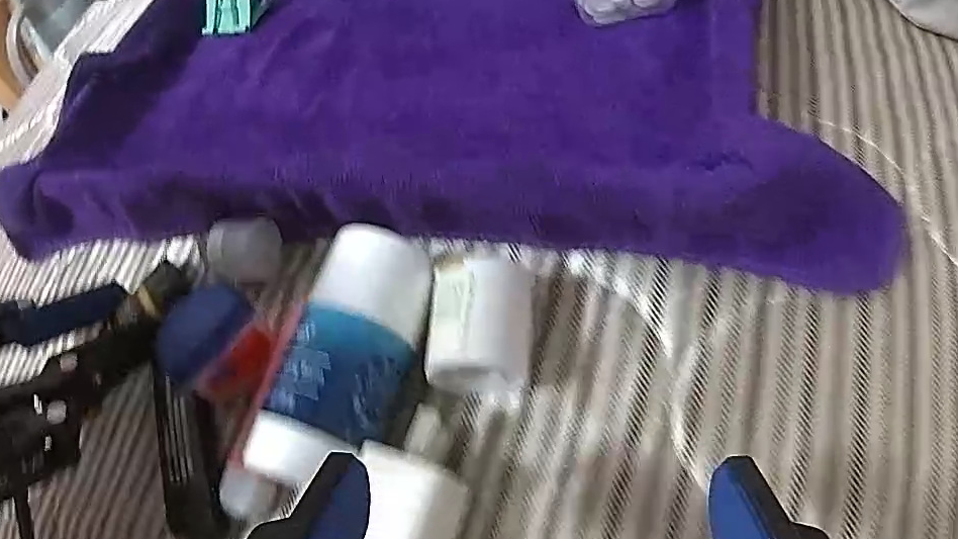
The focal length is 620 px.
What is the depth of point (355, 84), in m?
0.253
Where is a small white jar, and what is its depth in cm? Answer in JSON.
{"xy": [478, 324], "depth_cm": 16.2}
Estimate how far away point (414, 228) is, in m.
0.195
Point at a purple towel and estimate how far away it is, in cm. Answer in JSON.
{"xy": [425, 71], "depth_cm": 24.7}
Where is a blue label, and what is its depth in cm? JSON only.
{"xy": [347, 364], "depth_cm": 15.9}
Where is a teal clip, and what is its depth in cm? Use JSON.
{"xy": [228, 11], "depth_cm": 29.6}
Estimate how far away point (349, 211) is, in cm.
19.4
